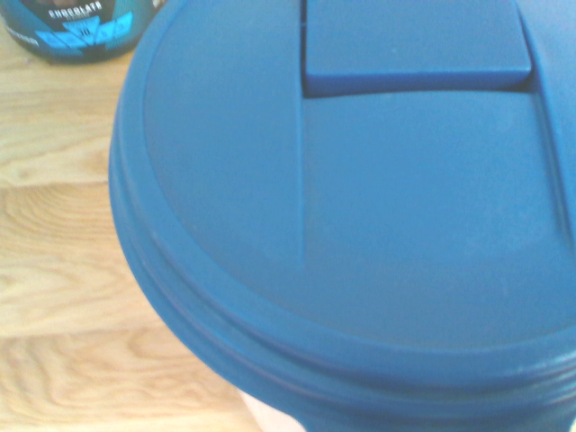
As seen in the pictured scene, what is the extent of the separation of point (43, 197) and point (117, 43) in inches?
4.92

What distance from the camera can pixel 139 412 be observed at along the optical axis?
0.293m

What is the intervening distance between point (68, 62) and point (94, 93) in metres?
0.031

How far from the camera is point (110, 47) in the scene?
39.6 centimetres

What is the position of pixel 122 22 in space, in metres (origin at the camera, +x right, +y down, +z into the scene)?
(-0.117, -0.133, 0.388)

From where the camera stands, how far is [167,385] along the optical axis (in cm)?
29.9

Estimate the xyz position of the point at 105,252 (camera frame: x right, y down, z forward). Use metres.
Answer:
(-0.113, 0.025, 0.337)

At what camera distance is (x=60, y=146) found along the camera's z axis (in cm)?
37.4

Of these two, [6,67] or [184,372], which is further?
[6,67]

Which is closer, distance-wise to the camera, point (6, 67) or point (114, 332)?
point (114, 332)

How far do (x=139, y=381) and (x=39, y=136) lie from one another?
0.186 m

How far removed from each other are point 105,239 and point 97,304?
42mm

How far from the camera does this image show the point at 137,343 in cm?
31.1

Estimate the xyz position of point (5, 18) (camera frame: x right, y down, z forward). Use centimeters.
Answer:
(-19.3, -13.2, 37.6)

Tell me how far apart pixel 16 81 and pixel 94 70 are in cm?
5.5

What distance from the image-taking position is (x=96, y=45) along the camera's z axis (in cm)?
38.9

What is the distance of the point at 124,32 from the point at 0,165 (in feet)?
0.412

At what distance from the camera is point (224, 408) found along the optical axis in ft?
0.965

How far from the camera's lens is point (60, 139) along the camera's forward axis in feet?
1.234

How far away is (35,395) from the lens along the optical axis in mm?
297
